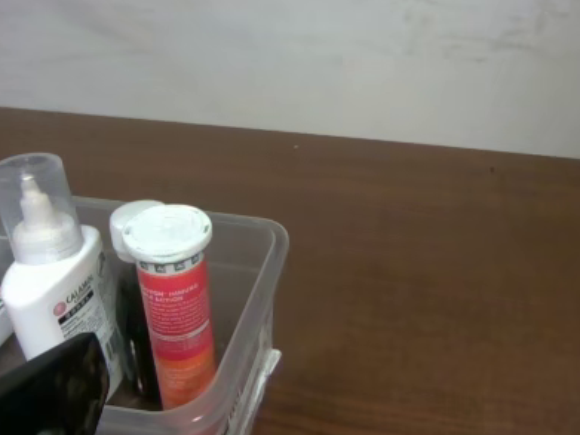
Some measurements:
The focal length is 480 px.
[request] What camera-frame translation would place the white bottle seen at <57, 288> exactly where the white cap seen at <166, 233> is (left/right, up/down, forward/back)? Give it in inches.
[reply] right 2.6 / up 1.2 / back 1.4
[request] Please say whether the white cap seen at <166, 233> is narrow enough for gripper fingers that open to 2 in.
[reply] Yes
